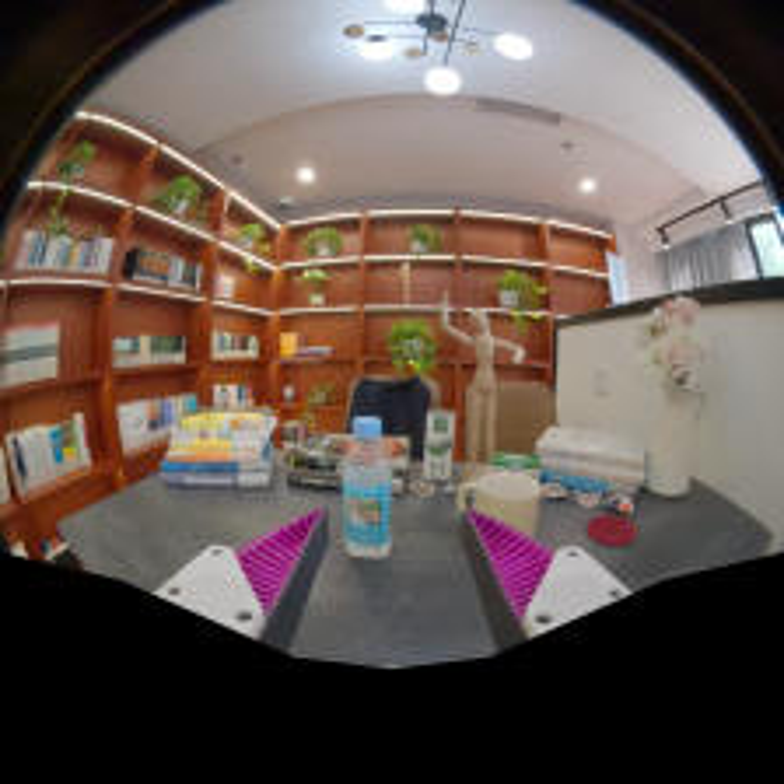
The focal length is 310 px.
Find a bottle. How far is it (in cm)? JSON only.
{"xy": [365, 470], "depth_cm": 32.6}
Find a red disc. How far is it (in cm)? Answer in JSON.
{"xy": [607, 530], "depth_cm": 32.9}
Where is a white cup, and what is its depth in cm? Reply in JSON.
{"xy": [505, 488], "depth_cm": 37.4}
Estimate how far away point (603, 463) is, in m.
0.45
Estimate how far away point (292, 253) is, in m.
2.65
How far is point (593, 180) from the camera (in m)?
1.52
